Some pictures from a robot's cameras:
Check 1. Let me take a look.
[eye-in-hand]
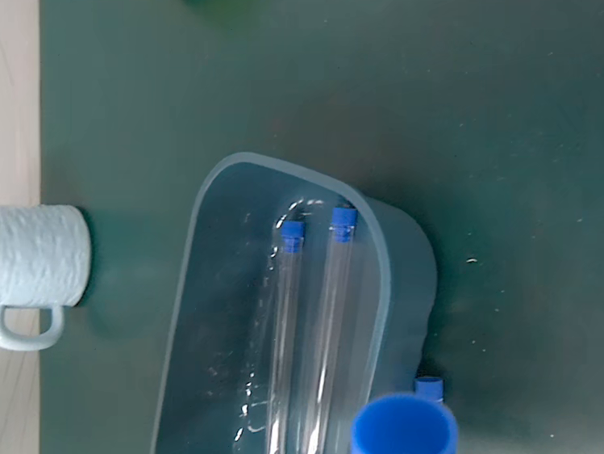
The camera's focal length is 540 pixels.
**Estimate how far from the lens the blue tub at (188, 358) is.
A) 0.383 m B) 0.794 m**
A

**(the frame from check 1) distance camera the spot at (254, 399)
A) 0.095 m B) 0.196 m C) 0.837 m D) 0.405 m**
D

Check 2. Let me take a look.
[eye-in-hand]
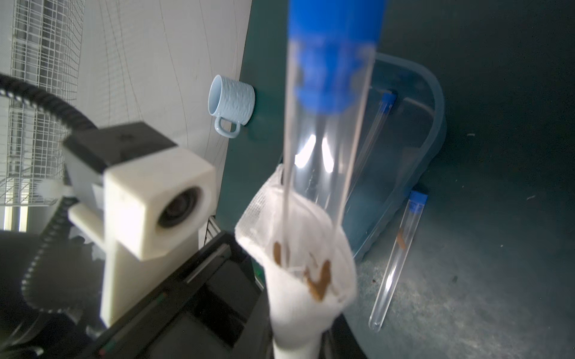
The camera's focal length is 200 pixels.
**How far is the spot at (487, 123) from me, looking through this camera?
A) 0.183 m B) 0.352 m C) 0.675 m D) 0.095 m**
A

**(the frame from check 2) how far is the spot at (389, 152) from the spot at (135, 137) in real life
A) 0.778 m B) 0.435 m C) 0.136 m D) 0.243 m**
D

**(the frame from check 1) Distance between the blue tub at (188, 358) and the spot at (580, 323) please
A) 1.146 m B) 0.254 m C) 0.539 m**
B

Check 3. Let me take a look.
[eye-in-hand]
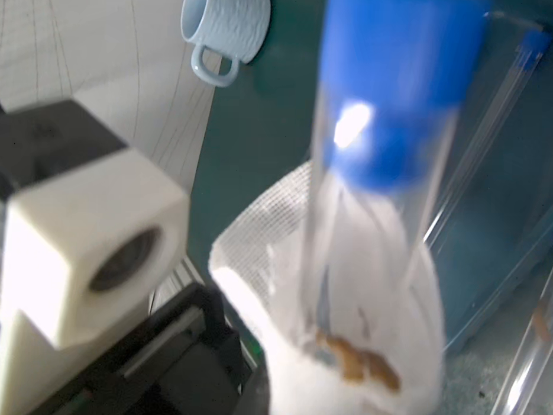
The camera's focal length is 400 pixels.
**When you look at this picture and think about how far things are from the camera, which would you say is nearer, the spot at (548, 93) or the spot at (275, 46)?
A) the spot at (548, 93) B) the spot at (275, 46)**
A

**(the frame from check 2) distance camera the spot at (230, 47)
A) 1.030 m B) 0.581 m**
B

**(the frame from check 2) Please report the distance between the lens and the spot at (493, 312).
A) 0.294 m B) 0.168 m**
B

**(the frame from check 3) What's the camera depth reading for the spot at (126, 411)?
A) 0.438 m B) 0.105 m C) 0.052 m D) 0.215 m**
B

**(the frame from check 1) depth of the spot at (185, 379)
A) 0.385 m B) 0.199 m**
A

